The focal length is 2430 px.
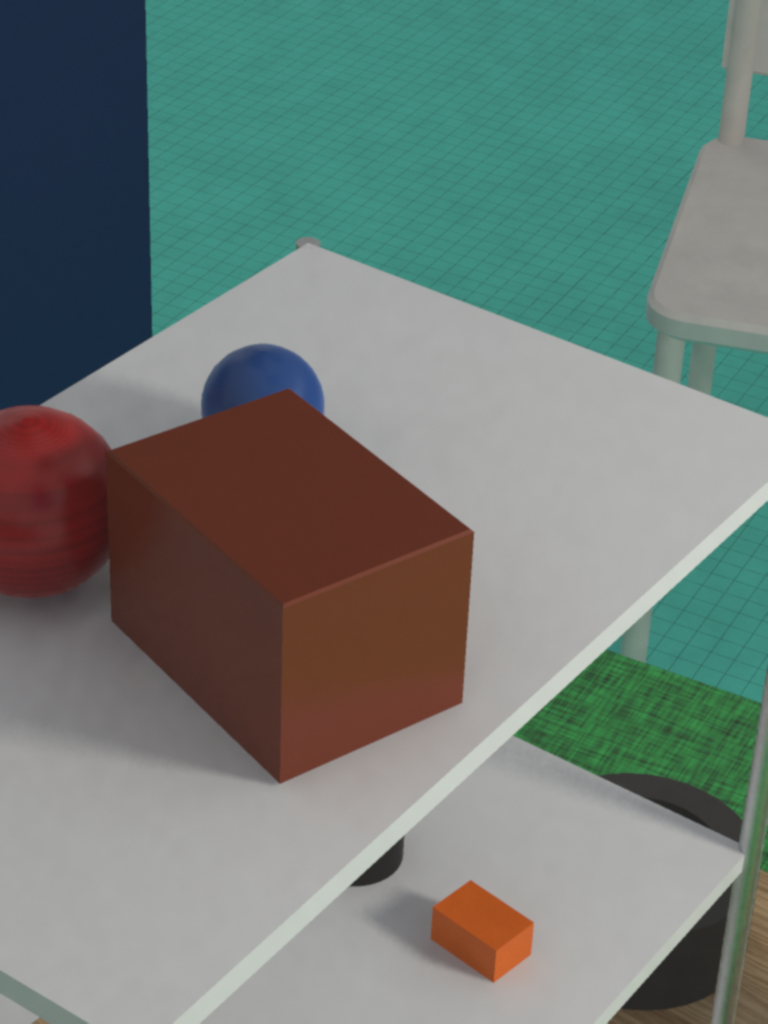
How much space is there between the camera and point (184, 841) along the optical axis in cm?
63.8

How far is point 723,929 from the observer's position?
1.10 metres

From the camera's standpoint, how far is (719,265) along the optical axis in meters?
2.41

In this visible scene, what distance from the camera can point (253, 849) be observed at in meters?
0.64

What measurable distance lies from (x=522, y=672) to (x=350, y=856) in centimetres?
9.4

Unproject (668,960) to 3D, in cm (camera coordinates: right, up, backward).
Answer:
(12.8, -20.2, -109.5)

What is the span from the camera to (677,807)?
1.16m

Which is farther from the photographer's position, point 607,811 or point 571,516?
point 607,811

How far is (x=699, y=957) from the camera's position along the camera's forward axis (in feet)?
3.61

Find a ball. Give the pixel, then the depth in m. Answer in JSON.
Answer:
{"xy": [50, 502], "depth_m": 0.688}

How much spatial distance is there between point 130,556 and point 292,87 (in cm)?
319.5

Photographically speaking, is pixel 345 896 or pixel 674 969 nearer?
pixel 345 896

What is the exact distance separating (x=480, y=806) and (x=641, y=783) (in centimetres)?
25.3

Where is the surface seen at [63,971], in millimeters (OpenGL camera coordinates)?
(-79, -113, -598)

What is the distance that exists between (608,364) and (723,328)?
149.9 centimetres

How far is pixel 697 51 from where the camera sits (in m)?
3.98

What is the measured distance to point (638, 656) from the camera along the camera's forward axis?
2569mm

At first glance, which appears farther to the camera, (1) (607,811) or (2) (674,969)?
(2) (674,969)
